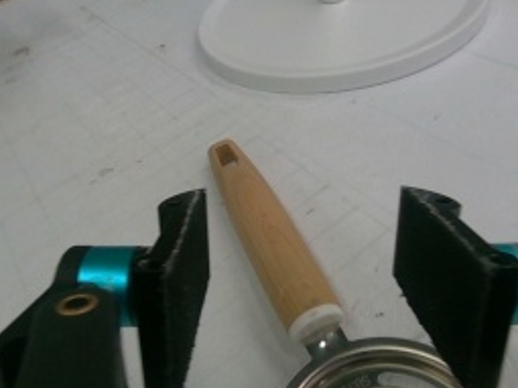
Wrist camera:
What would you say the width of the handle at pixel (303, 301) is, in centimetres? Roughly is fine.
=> I'd say 2 cm.
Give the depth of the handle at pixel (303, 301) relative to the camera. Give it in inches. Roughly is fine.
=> Somewhere near 6 in.
